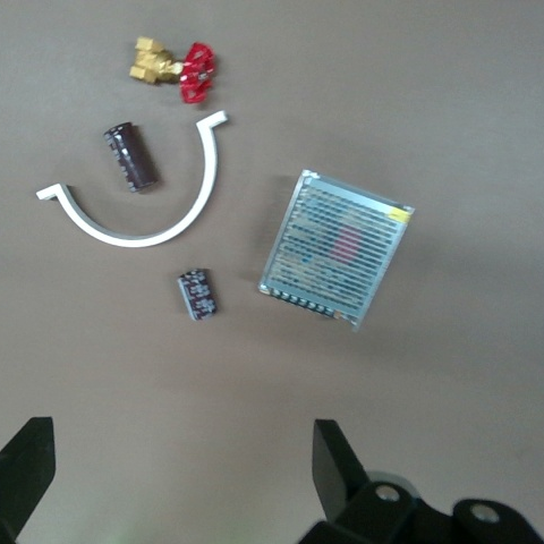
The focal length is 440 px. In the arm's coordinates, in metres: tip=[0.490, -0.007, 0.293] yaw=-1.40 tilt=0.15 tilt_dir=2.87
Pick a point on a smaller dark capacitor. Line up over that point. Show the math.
Smaller dark capacitor: at (201, 295)
Spot straight below the gripper: (219, 271)
Gap right in the image ≈ -0.018 m
Gap up in the image ≈ -0.019 m
Image right, in the arm's axes = (cos(yaw), sin(yaw)) = (cos(-1.40), sin(-1.40)) = (0.170, -0.985)
Image up, in the arm's axes = (-sin(yaw), cos(yaw)) = (0.985, 0.170)
Move = gap right × image right + gap up × image up = -0.018 × (0.170, -0.985) + (-0.019) × (0.985, 0.170) = (-0.022, 0.014) m
Goal = tip + move = (0.490, -0.007) + (-0.022, 0.014) = (0.468, 0.007) m
Distance to move = √((-0.022)² + 0.014²) = 0.026 m
Already lined up (within 0.02 m)? 0.026 ≥ 0.02, so no
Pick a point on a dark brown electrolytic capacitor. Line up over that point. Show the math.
Dark brown electrolytic capacitor: at (130, 156)
Spot straight below the gripper: (219, 271)
Gap right in the image ≈ -0.080 m
Gap up in the image ≈ 0.117 m
Image right, in the arm's axes = (cos(yaw), sin(yaw)) = (cos(-1.40), sin(-1.40)) = (0.170, -0.985)
Image up, in the arm's axes = (-sin(yaw), cos(yaw)) = (0.985, 0.170)
Move = gap right × image right + gap up × image up = -0.080 × (0.170, -0.985) + 0.117 × (0.985, 0.170) = (0.102, 0.099) m
Goal = tip + move = (0.490, -0.007) + (0.102, 0.099) = (0.592, 0.092) m
Distance to move = √(0.102² + 0.099²) = 0.142 m
Already lined up (within 0.02 m)? 0.142 ≥ 0.02, so no
